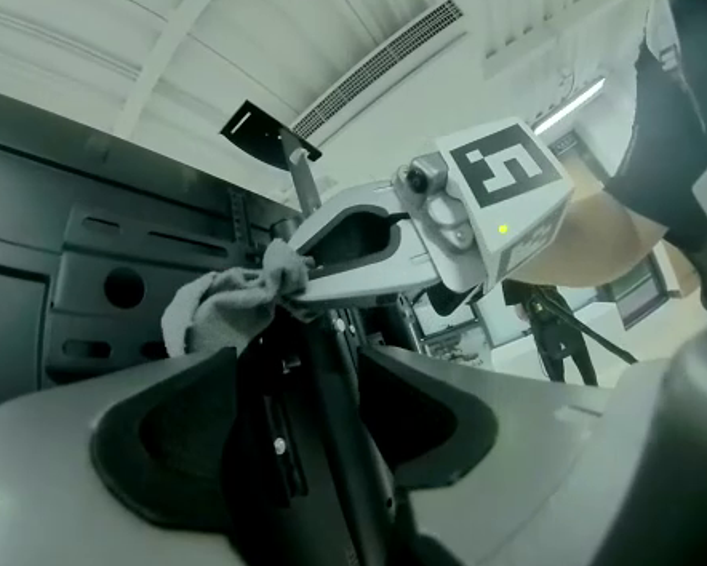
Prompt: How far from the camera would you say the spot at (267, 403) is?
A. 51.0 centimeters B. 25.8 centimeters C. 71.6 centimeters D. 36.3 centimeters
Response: B.

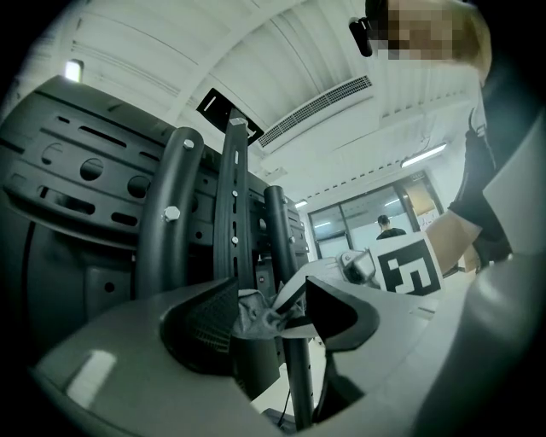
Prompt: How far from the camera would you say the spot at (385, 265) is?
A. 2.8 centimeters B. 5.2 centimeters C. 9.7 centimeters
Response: C.

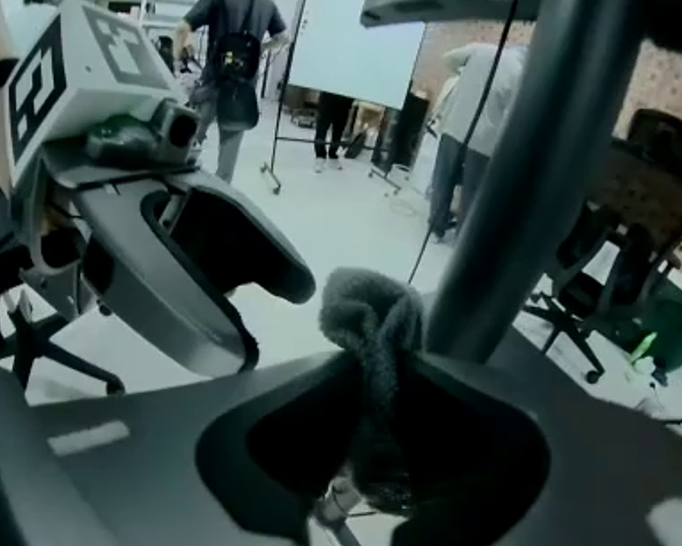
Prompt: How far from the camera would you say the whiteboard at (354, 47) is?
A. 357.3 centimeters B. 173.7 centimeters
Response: B.

